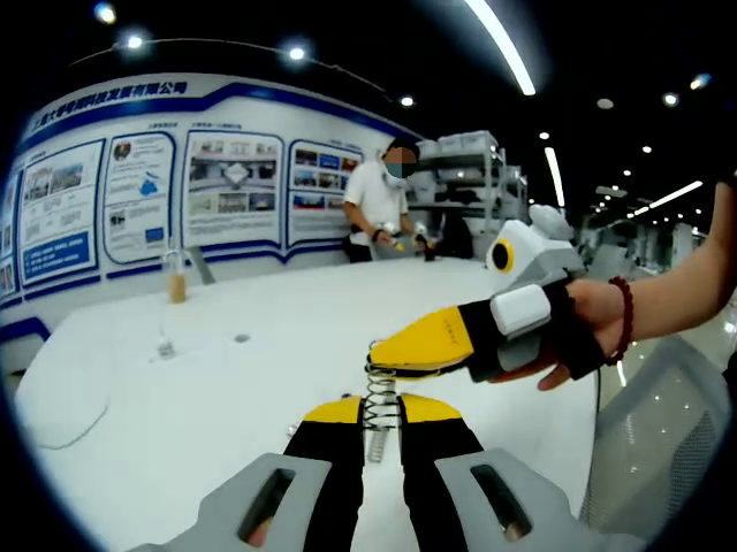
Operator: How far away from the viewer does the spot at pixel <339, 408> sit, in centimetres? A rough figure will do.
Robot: Estimated at 9 centimetres.
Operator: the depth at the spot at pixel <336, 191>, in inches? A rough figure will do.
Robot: Roughly 101 inches.
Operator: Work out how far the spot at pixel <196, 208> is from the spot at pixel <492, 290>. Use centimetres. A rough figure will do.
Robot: Estimated: 216 centimetres.
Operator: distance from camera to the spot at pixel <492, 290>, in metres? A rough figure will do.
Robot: Close to 0.91 metres.
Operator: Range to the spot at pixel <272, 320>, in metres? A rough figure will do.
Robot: The depth is 0.56 metres.
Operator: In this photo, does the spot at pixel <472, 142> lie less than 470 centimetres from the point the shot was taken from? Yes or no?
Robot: Yes
